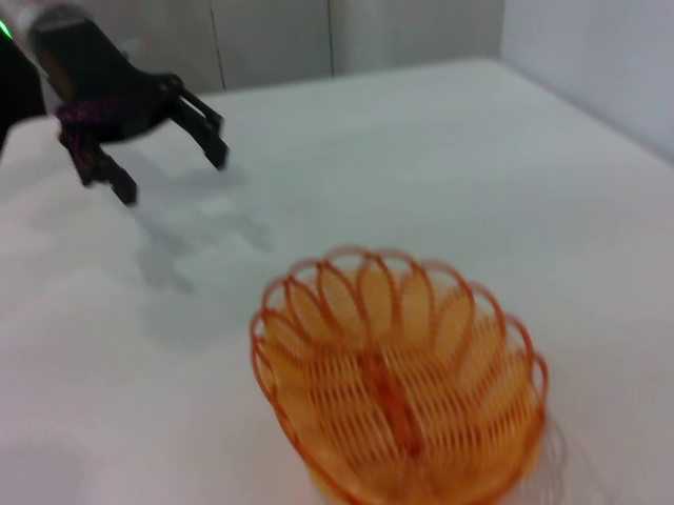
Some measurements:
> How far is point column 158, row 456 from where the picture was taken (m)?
It's 0.341 m away.
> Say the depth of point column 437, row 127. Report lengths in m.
Point column 437, row 127 sits about 0.694 m away.
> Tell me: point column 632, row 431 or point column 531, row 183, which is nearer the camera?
Pretty sure it's point column 632, row 431.
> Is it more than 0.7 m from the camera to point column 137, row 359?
no
